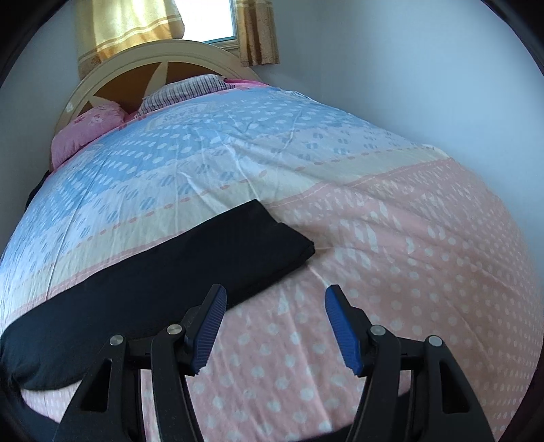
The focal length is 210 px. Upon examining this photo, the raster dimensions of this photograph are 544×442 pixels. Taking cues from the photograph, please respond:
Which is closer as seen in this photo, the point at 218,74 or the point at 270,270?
the point at 270,270

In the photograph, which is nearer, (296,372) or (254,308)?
(296,372)

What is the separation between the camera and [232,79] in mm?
1252

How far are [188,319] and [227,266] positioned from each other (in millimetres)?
123

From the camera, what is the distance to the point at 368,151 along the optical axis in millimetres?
350

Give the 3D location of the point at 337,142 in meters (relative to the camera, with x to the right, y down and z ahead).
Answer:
(0.130, -0.187, 0.388)

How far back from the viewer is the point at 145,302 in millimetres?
181

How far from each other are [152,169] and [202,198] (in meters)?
0.203

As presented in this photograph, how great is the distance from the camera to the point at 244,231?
0.775ft

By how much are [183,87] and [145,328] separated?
1363mm

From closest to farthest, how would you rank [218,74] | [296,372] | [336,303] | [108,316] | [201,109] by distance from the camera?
[336,303]
[296,372]
[108,316]
[201,109]
[218,74]

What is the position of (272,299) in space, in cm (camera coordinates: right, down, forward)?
(-0.1, 5.8, 17.7)

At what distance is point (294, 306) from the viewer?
0.169 metres

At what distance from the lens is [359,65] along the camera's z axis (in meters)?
1.078

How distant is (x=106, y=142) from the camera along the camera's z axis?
69.7 cm

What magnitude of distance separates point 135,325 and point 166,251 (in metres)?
0.098

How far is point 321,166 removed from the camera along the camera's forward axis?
32.0 centimetres
